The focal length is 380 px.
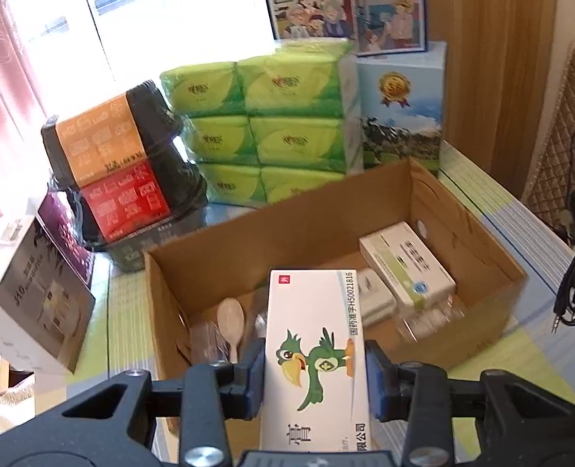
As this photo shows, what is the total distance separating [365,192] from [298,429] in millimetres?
366

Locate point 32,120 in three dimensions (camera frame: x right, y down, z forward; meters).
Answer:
(-0.911, -0.411, 1.099)

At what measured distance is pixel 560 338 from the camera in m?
0.363

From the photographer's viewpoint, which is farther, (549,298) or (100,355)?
(100,355)

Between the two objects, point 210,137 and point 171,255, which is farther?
point 210,137

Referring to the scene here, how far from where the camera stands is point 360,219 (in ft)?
1.575

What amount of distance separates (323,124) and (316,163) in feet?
0.208

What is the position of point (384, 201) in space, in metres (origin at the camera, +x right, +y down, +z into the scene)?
(0.121, -0.041, 0.472)

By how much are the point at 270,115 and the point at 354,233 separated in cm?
19.0

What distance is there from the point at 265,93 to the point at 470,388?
439 millimetres

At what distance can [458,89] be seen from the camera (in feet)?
2.349

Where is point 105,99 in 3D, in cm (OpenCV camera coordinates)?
(-22.7, -16.7, 41.6)

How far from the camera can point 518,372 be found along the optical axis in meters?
0.351

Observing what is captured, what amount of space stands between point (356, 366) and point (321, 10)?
1.616 feet

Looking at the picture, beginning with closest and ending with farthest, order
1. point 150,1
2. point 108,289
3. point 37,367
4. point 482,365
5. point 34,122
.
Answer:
point 482,365
point 37,367
point 108,289
point 34,122
point 150,1

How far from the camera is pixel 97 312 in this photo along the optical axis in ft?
1.716

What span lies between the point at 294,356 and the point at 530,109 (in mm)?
1032

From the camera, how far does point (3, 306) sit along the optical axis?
343 mm

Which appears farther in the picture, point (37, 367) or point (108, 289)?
point (108, 289)

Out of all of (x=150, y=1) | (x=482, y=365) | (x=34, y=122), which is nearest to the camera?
(x=482, y=365)

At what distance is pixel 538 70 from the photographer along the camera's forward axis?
765 millimetres

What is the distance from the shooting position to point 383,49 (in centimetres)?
50.5
